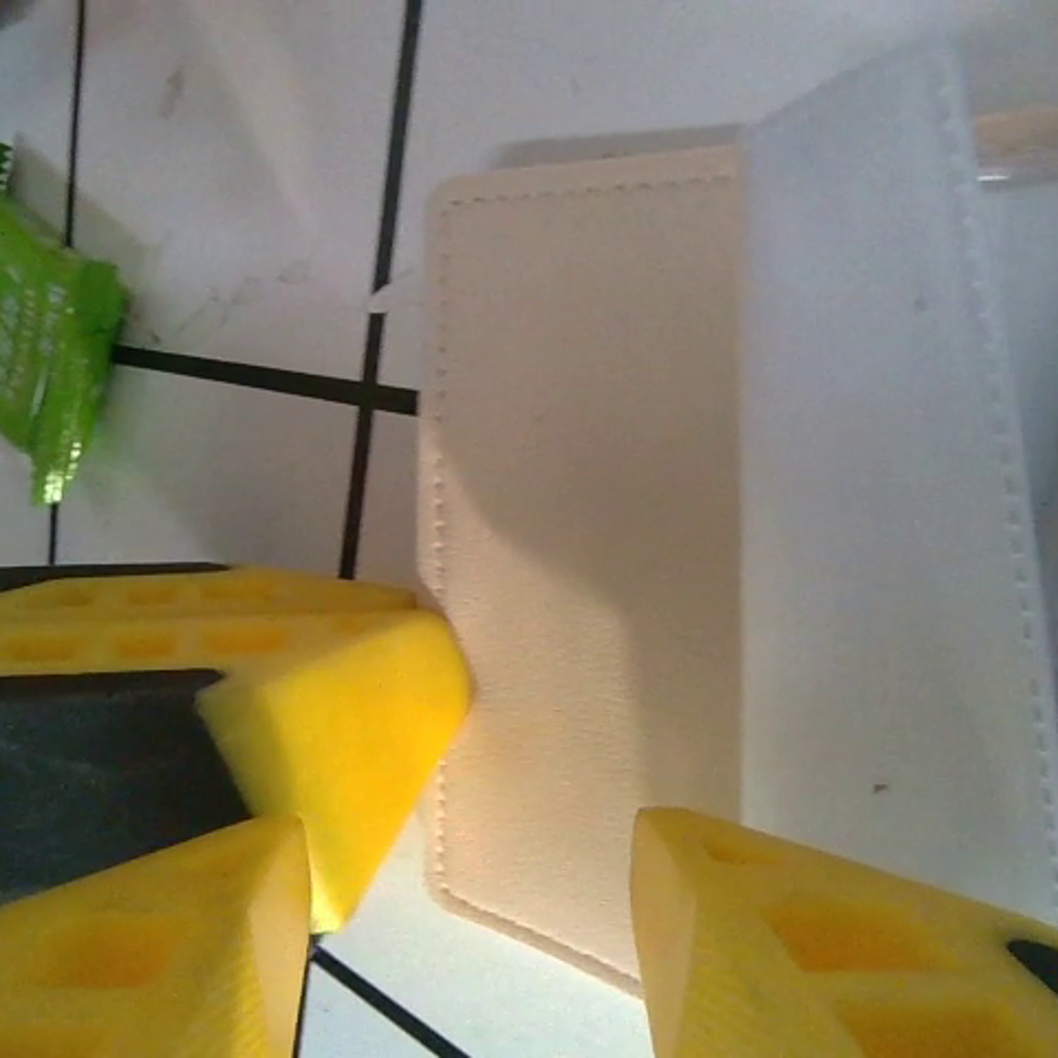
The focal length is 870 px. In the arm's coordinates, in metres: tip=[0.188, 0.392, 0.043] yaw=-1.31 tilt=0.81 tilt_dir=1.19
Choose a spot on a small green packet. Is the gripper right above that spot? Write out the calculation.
Small green packet: at (18, 331)
Going straight down, the gripper lands at: (587, 803)
Error right in the image ≈ -0.128 m
Error up in the image ≈ 0.079 m
Image right, in the arm's axes = (cos(yaw), sin(yaw)) = (cos(-1.31), sin(-1.31)) = (0.258, -0.966)
Image up, in the arm's axes = (-sin(yaw), cos(yaw)) = (0.966, 0.258)
Move = error right · image right + error up · image up = -0.128 · (0.258, -0.966) + 0.079 · (0.966, 0.258) = (0.043, 0.144) m
Target = tip + move = (0.188, 0.392) + (0.043, 0.144) = (0.231, 0.536) m
Length of the move = √(0.043² + 0.144²) = 0.150 m
Lined up (within 0.02 m)? 0.150 ≥ 0.02, so no
